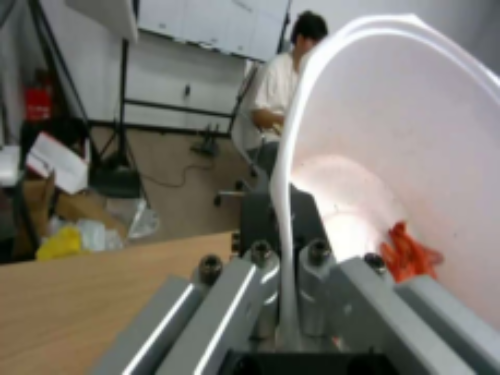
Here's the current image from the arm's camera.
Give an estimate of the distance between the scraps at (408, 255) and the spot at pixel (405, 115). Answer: 0.09 m.
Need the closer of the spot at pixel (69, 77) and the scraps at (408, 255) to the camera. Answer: The scraps at (408, 255).
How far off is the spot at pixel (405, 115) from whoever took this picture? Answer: 0.20 m.
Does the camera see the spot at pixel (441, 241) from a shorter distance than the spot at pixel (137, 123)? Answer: Yes.
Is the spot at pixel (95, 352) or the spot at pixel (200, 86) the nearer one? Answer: The spot at pixel (95, 352).
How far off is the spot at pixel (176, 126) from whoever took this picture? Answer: 3.02 m.
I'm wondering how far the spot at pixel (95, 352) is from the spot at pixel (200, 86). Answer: 2.78 m.
